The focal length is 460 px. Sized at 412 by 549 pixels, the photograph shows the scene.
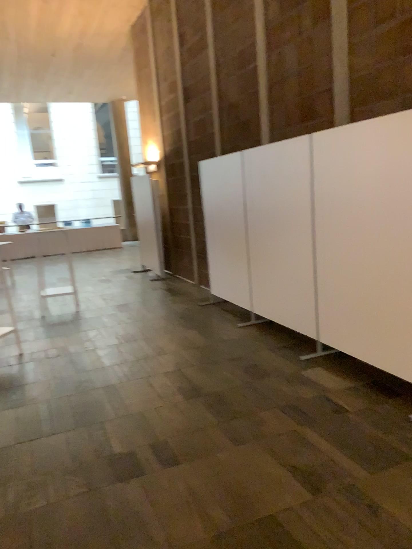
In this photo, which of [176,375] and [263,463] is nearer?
[263,463]

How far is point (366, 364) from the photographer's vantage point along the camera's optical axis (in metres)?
3.63

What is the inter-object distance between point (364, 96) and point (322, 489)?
108 inches

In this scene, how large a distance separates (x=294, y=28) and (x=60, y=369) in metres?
3.80

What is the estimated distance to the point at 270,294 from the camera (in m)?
4.78

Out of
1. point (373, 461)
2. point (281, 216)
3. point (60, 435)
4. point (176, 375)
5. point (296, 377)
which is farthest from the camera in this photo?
point (281, 216)

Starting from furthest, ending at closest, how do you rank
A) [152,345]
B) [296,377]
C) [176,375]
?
[152,345] → [176,375] → [296,377]

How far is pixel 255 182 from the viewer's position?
4.70 m

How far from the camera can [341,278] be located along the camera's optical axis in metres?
3.65

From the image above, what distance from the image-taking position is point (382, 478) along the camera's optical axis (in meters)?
2.38

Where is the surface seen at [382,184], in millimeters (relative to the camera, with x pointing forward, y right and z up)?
(3084, 1180, 596)

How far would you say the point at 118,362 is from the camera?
432 cm

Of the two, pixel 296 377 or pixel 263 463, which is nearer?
pixel 263 463

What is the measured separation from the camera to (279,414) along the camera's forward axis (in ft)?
10.2

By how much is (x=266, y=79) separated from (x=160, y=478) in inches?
153

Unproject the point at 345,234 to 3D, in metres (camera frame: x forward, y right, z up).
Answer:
(3.51, 1.06, 0.30)

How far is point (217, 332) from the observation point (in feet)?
16.4

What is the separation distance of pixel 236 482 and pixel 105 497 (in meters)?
0.69

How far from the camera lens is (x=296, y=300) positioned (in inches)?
171

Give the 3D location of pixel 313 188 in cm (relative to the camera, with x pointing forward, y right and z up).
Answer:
(381, 89, 70)

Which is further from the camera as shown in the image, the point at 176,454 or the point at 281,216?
the point at 281,216

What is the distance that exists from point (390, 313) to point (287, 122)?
7.22ft

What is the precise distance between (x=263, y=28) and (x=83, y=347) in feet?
12.3
